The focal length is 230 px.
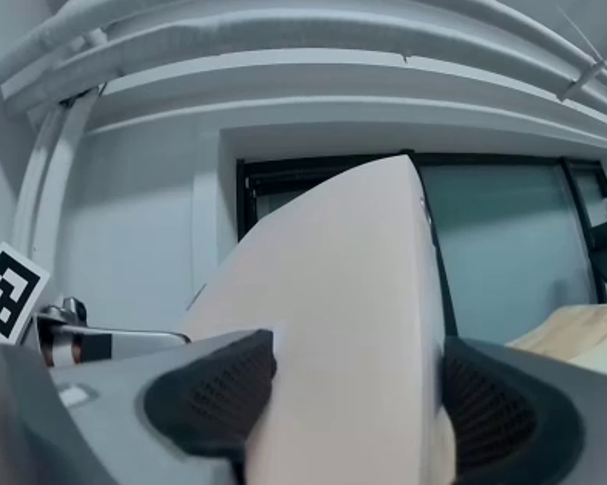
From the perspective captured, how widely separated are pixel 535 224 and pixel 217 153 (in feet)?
6.657

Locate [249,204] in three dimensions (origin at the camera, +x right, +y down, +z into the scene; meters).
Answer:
(-0.266, -0.181, 1.143)

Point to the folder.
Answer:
(346,352)

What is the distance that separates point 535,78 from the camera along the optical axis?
70.6cm

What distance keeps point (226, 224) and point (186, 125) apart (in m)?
0.481

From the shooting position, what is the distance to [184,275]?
2.683 ft

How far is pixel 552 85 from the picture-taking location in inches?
28.30

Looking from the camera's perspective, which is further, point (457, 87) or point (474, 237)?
point (474, 237)

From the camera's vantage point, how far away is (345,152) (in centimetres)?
117.8

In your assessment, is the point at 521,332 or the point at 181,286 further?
the point at 521,332

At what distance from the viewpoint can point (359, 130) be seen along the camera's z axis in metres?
0.989

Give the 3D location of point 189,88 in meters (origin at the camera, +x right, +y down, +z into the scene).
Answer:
(-0.550, -0.672, 0.921)

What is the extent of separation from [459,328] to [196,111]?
5.573ft

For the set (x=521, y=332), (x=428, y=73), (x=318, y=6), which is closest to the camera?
(x=318, y=6)

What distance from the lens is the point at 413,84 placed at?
0.931 metres

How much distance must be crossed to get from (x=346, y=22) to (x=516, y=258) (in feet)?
5.346

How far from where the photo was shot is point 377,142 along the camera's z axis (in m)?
1.102

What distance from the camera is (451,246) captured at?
3.762 ft
